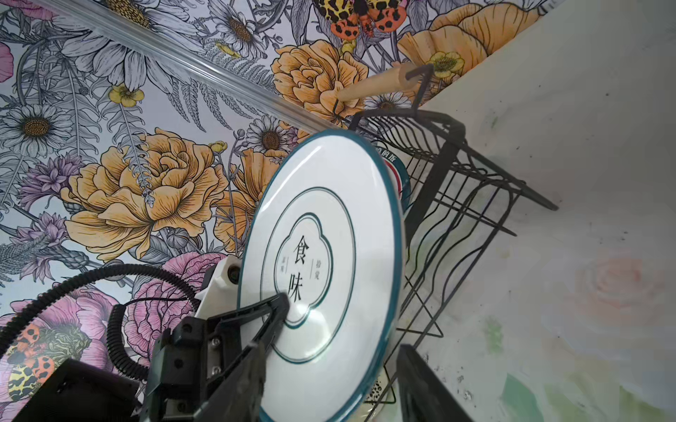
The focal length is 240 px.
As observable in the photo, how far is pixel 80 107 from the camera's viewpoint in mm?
561

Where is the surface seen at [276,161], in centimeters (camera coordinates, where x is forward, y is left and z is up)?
(70.4, 16.3, 17.3)

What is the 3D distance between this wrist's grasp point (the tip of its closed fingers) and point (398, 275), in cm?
4.2

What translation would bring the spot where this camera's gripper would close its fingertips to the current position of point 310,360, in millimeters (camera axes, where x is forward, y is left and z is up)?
(60, 13, -34)

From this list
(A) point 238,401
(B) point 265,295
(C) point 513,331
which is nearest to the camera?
(A) point 238,401

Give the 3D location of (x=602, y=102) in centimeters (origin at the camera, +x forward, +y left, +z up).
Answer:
(22.6, -25.9, 10.8)

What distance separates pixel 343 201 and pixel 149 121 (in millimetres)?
701

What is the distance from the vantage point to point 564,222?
0.737 feet

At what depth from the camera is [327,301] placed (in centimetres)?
14.8

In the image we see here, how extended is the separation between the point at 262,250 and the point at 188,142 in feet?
1.861

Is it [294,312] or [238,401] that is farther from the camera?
[294,312]

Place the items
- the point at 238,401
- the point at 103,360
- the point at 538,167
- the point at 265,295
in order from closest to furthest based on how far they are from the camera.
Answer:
the point at 238,401, the point at 265,295, the point at 538,167, the point at 103,360

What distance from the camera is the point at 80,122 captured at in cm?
56.0

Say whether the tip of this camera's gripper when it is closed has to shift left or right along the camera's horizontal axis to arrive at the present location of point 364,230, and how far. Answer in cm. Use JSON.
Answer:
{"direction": "right", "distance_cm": 1.8}

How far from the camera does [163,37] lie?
594 millimetres

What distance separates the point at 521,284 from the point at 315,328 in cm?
22.3

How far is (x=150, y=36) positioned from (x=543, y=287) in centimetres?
89.6

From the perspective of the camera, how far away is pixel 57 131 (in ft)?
1.790

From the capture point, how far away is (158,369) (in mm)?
163

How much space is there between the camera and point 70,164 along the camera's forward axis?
55.0 centimetres

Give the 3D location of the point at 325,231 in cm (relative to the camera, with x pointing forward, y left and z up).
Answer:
(15.6, 0.4, -0.5)

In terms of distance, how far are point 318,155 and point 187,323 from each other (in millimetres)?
157

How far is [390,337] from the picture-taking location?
10.2cm

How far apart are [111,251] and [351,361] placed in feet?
2.286

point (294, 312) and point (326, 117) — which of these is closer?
point (294, 312)

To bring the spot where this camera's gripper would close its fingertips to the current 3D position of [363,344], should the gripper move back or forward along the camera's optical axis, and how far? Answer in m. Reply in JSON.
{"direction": "forward", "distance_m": 0.022}

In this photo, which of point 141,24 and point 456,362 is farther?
point 141,24
